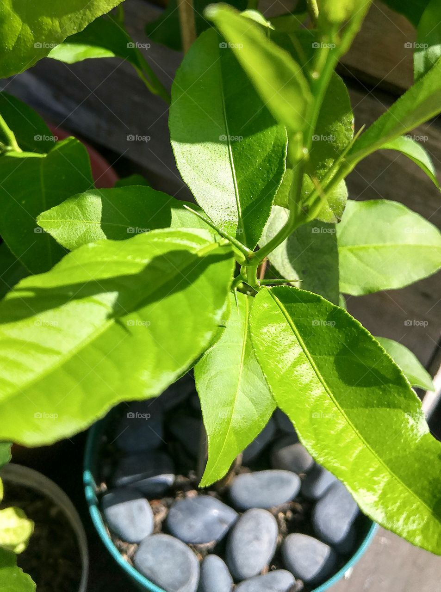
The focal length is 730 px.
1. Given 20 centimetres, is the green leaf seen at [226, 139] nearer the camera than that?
No
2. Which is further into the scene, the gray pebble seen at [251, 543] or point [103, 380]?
The gray pebble seen at [251, 543]
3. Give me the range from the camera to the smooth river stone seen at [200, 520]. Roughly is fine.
45 centimetres
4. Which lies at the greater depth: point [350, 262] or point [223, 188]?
Point [350, 262]
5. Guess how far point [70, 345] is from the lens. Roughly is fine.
25 centimetres
